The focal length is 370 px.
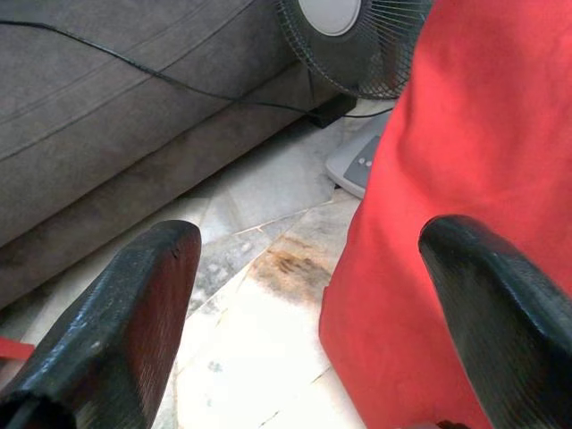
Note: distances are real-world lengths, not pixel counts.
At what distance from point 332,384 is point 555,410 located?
505 mm

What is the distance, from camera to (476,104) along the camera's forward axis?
268mm

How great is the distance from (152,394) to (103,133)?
54.7cm

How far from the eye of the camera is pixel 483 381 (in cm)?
7.5

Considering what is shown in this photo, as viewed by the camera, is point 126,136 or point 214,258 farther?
point 214,258

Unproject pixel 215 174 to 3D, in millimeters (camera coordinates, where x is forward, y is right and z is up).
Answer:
(848, -173, 90)

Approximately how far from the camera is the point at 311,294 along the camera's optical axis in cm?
61.1

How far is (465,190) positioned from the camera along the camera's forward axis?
0.275 metres

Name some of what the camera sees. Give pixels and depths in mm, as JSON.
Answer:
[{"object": "red pillow", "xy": [465, 134], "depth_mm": 276}]

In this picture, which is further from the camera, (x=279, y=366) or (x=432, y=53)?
(x=279, y=366)

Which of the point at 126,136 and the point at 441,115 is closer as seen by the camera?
the point at 441,115

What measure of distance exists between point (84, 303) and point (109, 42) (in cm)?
55.0

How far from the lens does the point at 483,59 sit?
0.867 feet

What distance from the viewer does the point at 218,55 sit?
56.6 cm

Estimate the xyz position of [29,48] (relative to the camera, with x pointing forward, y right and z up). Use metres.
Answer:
(0.483, -0.348, 0.220)

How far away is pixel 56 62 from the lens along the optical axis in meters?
0.485

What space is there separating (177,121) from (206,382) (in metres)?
0.415

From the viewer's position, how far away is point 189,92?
57.0cm
